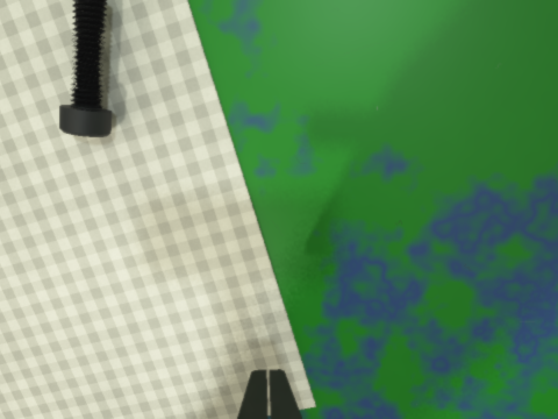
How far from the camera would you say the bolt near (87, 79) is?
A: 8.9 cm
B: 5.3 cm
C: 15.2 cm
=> C
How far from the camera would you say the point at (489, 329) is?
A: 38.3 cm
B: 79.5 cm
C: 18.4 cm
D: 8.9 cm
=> C
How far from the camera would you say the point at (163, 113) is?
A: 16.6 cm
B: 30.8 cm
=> A
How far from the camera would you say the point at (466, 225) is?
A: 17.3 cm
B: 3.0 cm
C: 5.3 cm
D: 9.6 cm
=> A
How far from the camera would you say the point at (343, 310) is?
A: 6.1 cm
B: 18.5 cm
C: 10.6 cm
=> B
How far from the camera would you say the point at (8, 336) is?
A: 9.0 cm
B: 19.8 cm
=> B
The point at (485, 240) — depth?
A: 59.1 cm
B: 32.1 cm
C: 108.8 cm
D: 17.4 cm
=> D
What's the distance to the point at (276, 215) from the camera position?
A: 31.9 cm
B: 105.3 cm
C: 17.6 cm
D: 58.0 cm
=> C
